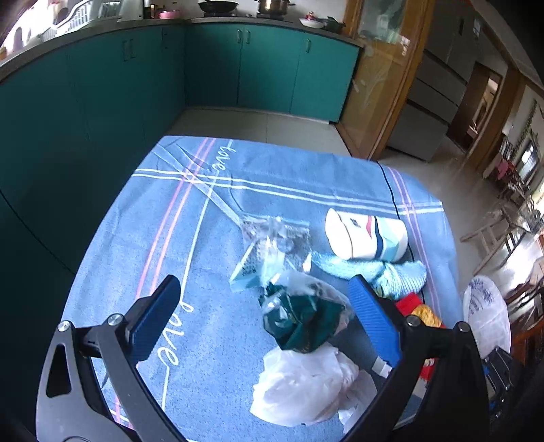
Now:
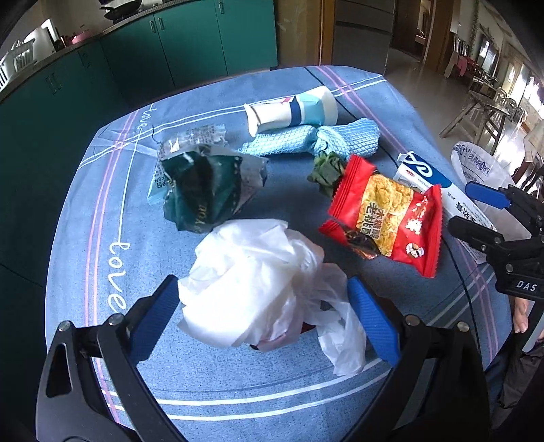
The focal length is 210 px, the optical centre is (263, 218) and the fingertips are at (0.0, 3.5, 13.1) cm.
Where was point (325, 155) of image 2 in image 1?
[382, 293]
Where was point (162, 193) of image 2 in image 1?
[245, 281]
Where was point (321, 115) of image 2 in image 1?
[394, 255]
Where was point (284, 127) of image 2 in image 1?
[365, 260]
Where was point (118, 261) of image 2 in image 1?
[176, 319]
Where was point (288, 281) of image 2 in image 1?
[337, 394]
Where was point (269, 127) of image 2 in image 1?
[356, 258]
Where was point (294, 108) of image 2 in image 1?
[379, 245]
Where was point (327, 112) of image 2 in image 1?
[398, 253]
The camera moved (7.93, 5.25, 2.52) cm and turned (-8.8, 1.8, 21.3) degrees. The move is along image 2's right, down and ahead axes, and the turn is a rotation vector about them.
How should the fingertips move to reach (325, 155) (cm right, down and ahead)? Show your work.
In image 1: (382, 293)
Lens distortion: too large to triangulate
Depth by eye ≈ 17.3 cm
Right of the camera ≈ 5.5 cm
Down from the camera ≈ -5.5 cm
Offset = (right, down, depth) − fingertips = (5.5, -5.5, 17.3) − (0.0, 3.5, 13.1) = (5.5, -9.0, 4.2) cm
Is that point where the fingertips would close? no
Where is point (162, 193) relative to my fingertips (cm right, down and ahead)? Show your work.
In image 1: (245, 281)
Lens distortion: too large to triangulate
Depth by eye ≈ 16.1 cm
Right of the camera ≈ -8.5 cm
Down from the camera ≈ -2.1 cm
Offset = (right, down, depth) − fingertips = (-8.5, -2.1, 16.1) − (0.0, 3.5, 13.1) = (-8.5, -5.6, 3.0) cm
Is that point where the fingertips would close? no
